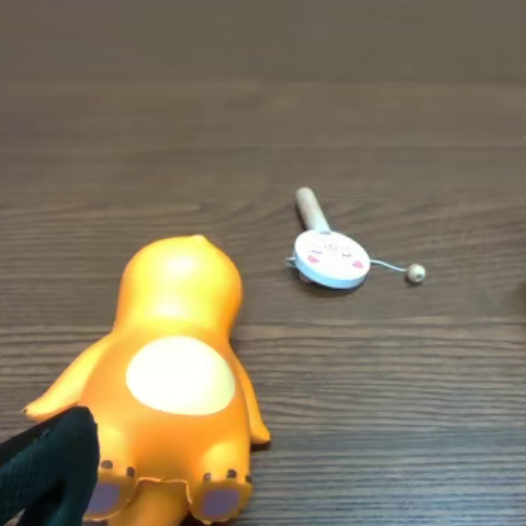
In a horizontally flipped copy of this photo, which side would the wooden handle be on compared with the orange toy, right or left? left
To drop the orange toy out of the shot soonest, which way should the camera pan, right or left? right
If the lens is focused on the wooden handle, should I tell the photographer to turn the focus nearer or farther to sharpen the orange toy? nearer
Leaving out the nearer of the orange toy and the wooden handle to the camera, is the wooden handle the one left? yes
